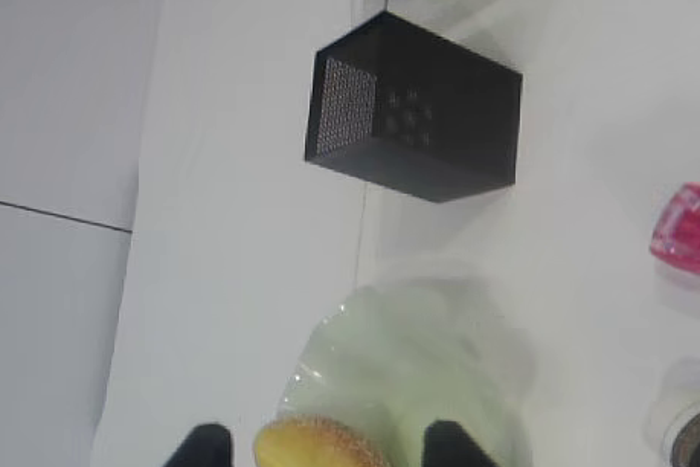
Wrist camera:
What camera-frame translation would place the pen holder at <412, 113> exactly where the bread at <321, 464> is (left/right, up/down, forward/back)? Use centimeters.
Left: 5.0 cm / down: 20.5 cm / forward: 4.6 cm
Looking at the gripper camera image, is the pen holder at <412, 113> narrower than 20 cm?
Yes
